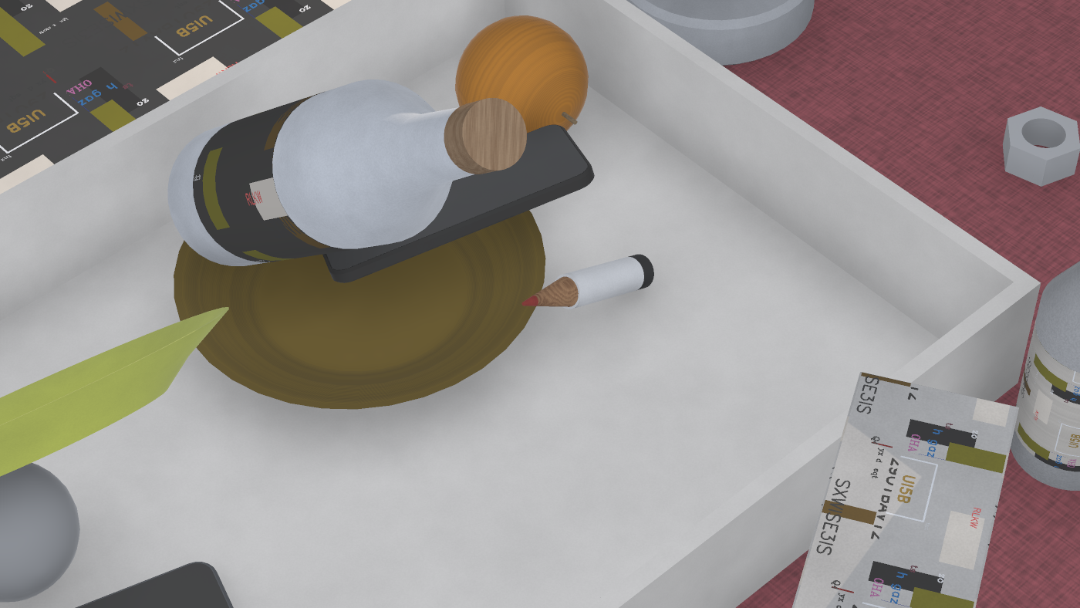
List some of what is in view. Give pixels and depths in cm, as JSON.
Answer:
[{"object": "nut", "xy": [1044, 134], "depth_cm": 118.1}]

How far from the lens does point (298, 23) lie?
2.229 meters

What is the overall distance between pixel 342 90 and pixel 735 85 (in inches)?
10.19

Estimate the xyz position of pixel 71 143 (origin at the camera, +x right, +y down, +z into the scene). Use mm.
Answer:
(-475, -162, 2108)

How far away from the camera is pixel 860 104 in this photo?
1.214m

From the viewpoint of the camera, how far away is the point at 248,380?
1.046 metres

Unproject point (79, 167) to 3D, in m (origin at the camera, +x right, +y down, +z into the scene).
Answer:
(-0.240, -0.071, 1.085)

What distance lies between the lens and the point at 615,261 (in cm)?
109.5

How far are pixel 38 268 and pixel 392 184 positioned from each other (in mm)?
282

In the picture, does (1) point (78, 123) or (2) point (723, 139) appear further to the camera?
(1) point (78, 123)

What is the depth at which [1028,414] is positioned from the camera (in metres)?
1.006

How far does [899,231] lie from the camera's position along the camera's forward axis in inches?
41.90

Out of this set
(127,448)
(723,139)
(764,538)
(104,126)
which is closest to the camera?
(764,538)

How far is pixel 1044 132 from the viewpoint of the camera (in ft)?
3.871

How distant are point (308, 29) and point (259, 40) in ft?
3.541

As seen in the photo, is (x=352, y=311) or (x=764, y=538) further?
(x=352, y=311)

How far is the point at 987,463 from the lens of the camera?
30.44 inches

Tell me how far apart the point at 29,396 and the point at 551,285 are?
0.264 metres
